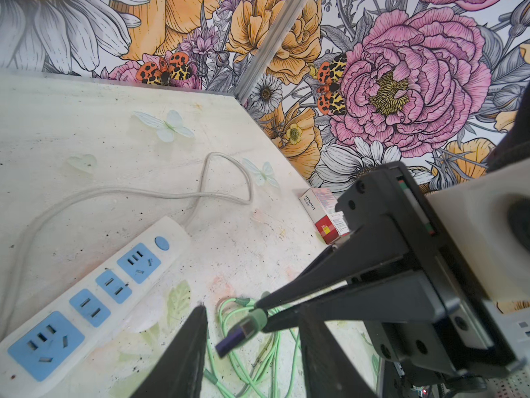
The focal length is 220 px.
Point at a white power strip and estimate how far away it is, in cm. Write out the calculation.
Pixel: (89, 306)
Opposite edges: (64, 292), (103, 337)
Size in the image = sqrt((103 - 64)**2 + (337 - 292)**2) = 60 px
Physical size ~ 5.0 cm
Depth = focal length * physical size / size in the image = 220 * 5.0 / 60 = 18.3 cm
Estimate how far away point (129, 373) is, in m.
0.21
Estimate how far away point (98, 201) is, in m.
0.29
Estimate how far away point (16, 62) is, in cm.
35.8
